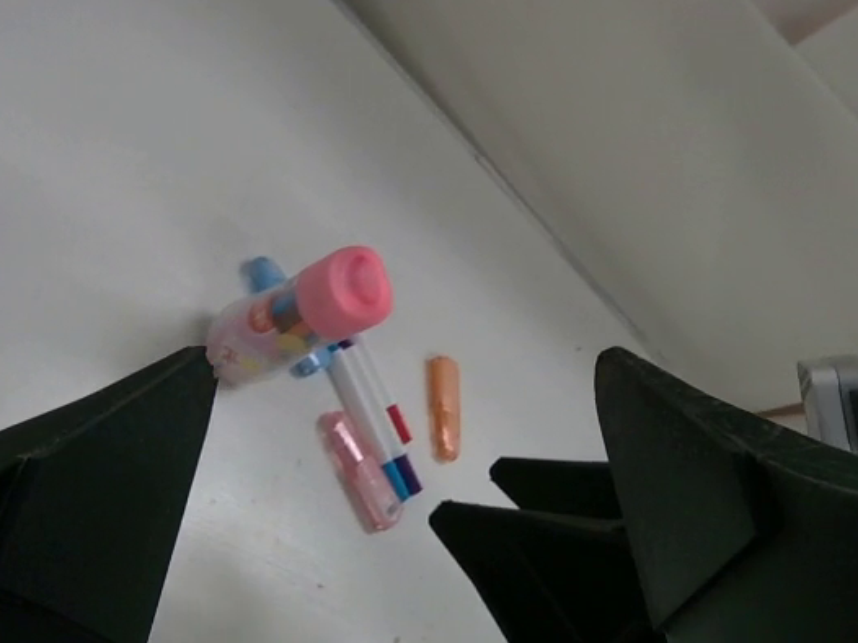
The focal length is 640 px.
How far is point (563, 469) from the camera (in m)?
0.32
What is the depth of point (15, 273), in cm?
31.3
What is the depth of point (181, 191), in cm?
40.3
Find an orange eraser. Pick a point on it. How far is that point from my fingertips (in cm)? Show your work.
Where the fingertips would meet: at (401, 359), depth ≈ 14.9 cm
Orange eraser: at (442, 369), depth ≈ 52.1 cm
Ahead = object depth − fingertip depth = 52.1 − 14.9 = 37.2 cm
Right of the fingertips ≈ 1.9 cm
Down from the fingertips ≈ 4.9 cm
Distance = √(ahead² + right² + down²) = √(37.2² + 1.9² + 4.9²) = 37.6 cm
